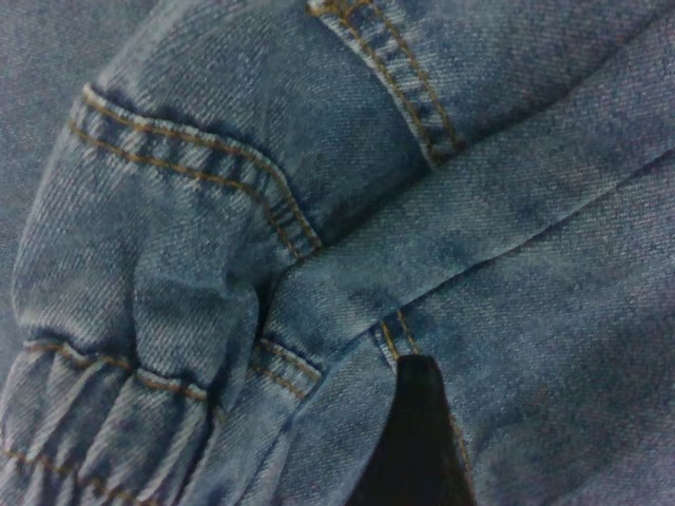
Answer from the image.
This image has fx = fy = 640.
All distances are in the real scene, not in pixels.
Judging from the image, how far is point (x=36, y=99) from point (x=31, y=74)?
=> about 0.010 meters
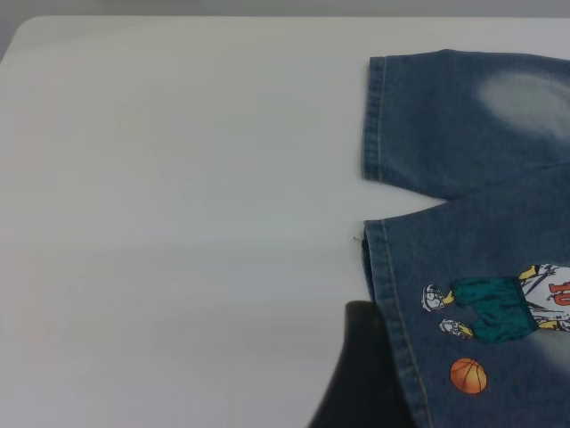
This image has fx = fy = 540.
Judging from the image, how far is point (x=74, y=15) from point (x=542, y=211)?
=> about 0.603 meters
